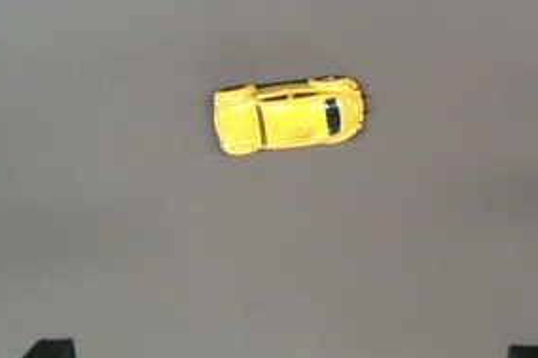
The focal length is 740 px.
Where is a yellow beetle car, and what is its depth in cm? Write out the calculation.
Pixel: (309, 110)
Endpoints: (214, 122), (365, 106)
Span in pixels = √((365 − 214)² + (122 − 106)²) = 152 px
Real span ≈ 10.7 cm
Depth = focal length × real span ÷ span in pixels = 740 × 10.7 ÷ 152 = 52.1 cm
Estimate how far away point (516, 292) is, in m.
0.56
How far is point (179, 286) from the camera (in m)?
0.57
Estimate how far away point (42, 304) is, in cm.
57.8
